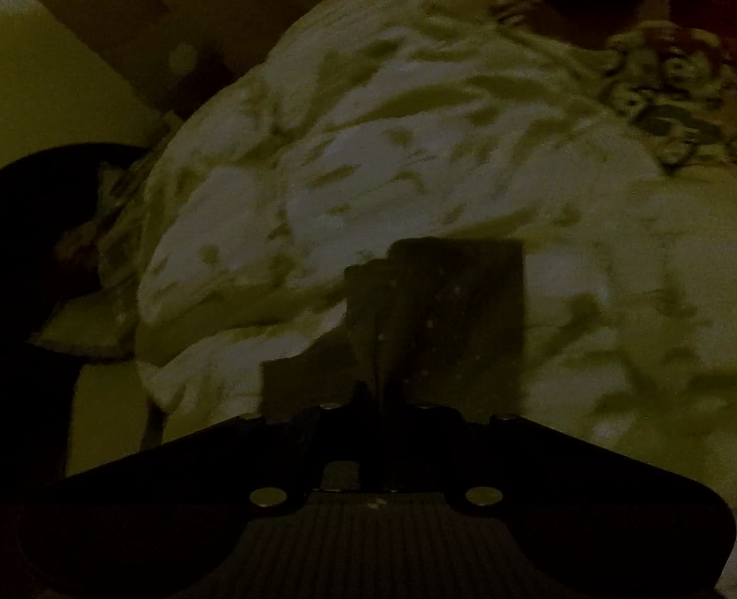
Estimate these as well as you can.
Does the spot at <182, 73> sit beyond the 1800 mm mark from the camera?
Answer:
no
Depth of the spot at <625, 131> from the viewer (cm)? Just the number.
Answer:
27.5
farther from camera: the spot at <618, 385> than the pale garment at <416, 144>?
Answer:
no
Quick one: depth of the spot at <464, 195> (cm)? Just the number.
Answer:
30.2
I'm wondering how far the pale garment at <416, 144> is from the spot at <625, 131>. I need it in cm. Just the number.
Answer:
21.9
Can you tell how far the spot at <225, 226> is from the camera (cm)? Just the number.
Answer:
38.6
